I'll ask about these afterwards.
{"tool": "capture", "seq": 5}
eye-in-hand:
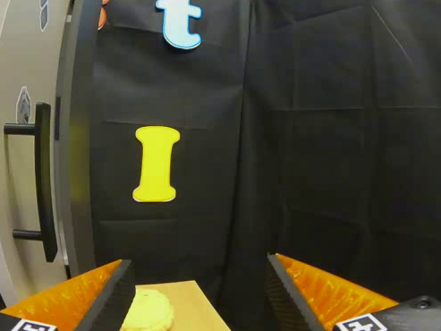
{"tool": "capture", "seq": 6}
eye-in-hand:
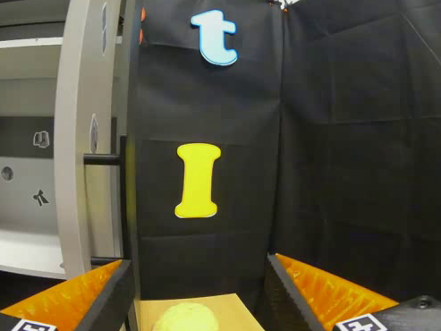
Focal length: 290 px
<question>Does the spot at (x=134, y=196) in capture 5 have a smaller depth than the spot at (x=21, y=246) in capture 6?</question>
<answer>No</answer>
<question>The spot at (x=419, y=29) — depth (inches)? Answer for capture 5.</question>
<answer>21.2</answer>
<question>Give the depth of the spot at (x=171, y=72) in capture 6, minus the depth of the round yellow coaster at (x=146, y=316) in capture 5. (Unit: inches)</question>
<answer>16.3</answer>
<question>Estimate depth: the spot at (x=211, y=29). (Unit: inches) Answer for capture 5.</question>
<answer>42.6</answer>
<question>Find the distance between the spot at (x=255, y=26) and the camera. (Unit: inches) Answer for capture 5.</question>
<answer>44.7</answer>
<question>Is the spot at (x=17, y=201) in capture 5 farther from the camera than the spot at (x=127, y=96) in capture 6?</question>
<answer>No</answer>
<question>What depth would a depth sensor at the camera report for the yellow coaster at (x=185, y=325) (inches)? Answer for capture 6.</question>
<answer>24.3</answer>
